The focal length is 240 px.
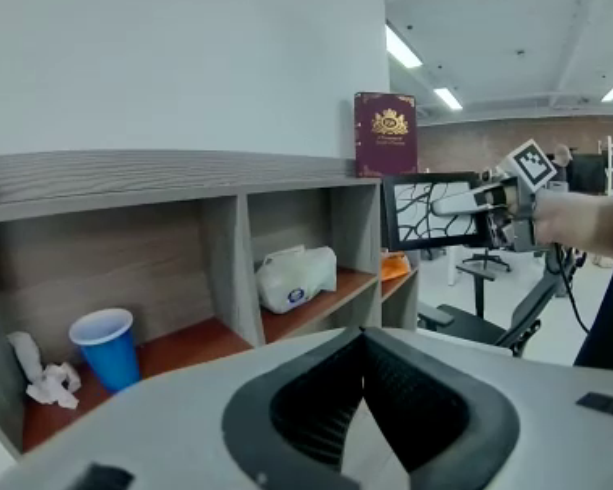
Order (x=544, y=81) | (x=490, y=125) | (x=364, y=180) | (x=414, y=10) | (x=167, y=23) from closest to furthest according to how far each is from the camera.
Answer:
(x=167, y=23) → (x=364, y=180) → (x=414, y=10) → (x=544, y=81) → (x=490, y=125)

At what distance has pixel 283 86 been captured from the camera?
43.6 centimetres

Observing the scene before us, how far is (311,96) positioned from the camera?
0.488 meters

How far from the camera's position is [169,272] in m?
0.360

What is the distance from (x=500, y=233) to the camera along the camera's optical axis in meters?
0.285

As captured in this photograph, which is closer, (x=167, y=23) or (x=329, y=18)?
(x=167, y=23)

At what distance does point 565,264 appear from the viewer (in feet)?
1.902

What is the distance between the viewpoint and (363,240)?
21.33 inches

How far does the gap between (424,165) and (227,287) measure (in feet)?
17.277

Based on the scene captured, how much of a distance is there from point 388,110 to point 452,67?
3.513 metres

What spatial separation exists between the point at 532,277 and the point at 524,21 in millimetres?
3035

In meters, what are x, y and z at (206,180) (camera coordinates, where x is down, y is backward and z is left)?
(-0.093, -0.356, 0.152)

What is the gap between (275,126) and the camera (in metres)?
0.443

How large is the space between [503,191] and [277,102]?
0.431 meters

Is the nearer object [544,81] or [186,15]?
[186,15]

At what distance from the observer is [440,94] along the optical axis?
9.816ft

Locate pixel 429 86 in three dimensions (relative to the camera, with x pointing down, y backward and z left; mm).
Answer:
(-2550, -3073, -1910)

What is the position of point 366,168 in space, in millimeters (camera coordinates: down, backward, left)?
(-190, -575, -146)

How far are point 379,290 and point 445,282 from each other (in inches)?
104.83

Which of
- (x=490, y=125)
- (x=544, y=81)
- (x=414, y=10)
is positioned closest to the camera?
(x=414, y=10)

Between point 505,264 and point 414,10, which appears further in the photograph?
point 505,264

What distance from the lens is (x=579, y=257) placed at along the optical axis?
56.3cm

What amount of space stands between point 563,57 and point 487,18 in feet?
4.766
